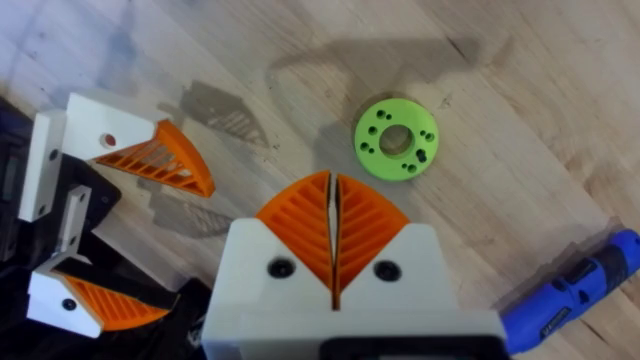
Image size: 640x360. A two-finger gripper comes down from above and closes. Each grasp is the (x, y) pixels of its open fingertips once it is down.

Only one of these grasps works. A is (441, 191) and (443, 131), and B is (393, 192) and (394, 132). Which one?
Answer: B

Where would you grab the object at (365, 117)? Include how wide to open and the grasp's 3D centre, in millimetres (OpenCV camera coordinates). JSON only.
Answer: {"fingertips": [[390, 135], [391, 187]], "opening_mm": 61, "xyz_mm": [74, -14, 409]}

